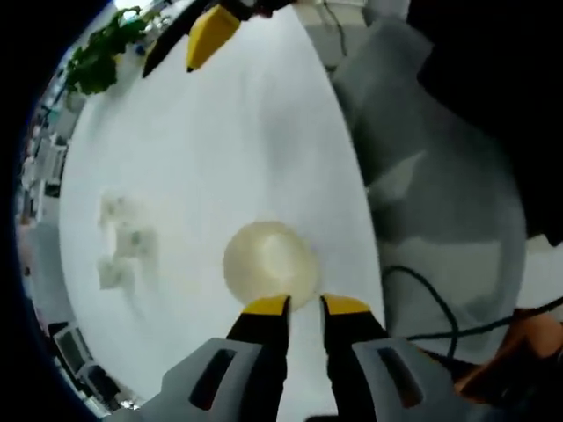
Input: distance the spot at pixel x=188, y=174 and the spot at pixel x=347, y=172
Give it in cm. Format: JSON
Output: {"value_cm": 23.1}
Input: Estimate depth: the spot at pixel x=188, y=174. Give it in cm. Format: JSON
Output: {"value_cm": 24.0}
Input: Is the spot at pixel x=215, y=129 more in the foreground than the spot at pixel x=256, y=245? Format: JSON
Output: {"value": false}
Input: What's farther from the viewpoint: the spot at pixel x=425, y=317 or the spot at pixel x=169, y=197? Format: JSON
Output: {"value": "spot at pixel x=169, y=197"}
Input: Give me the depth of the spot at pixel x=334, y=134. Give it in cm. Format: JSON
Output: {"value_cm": 24.0}
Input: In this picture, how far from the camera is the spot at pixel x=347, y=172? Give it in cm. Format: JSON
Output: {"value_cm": 23.6}
